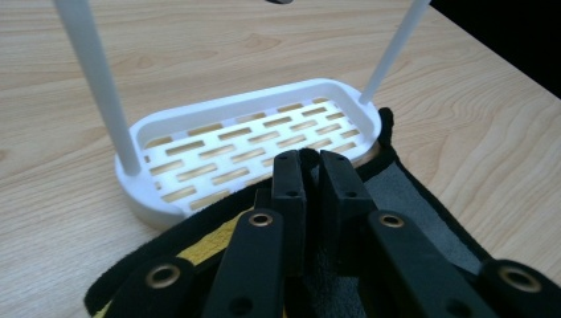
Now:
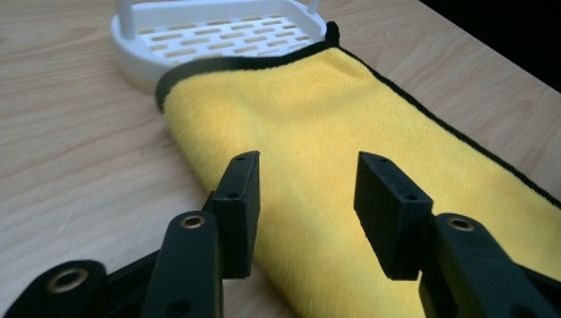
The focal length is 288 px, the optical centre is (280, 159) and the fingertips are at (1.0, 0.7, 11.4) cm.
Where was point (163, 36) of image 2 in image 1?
[180, 147]
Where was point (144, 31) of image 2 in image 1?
[159, 140]
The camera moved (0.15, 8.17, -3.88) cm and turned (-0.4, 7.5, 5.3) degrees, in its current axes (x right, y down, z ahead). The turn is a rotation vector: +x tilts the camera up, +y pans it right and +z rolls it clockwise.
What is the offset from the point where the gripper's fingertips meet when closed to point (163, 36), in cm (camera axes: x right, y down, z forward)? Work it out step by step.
In image 1: (180, 147)
Lens distortion: small
With the camera's turn undone = (180, 147) rotated by (0.4, -7.5, -5.3) degrees = (135, 156)
Parallax in y = 156 − 36 = 120 px
Pixels from centre = 156 − 159 = -3 px
Depth = (focal length × move down − pixels from centre × move ahead) ÷ parallax = (288 × 8.17 − (-3) × (-3.88)) ÷ 120 = (2352.96 − 11.64) ÷ 120 = 2341.32 ÷ 120 = 19.5 cm
Right of the camera = (x − centre x) × depth ÷ focal length = (163 − 280) × 19.5 ÷ 288 = -7.9 cm
Down from the camera = (y − centre y) × depth ÷ focal length = (36 − 159) × 19.5 ÷ 288 = -8.3 cm
From the fingertips = (right, down, depth) − fingertips = (-7.9, -8.3, 19.5) − (1.0, 0.7, 11.4) = (-8.9, -9.0, 8.1) cm
Would closing now pinch that exact spot? no
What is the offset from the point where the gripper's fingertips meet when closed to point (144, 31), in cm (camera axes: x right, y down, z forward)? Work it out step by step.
In image 1: (159, 140)
Lens distortion: small
With the camera's turn undone = (159, 140) rotated by (0.4, -7.5, -5.3) degrees = (110, 150)
Parallax in y = 150 − 31 = 119 px
Pixels from centre = 150 − 159 = -9 px
Depth = (focal length × move down − pixels from centre × move ahead) ÷ parallax = (288 × 8.17 − (-9) × (-3.88)) ÷ 119 = (2352.96 − 34.92) ÷ 119 = 2318.04 ÷ 119 = 19.5 cm
Right of the camera ≈ -9.3 cm
Down from the camera ≈ -8.8 cm
From the fingertips = (right, down, depth) − fingertips = (-9.3, -8.8, 19.5) − (1.0, 0.7, 11.4) = (-10.3, -9.5, 8.1) cm
Would closing now pinch that exact spot? no
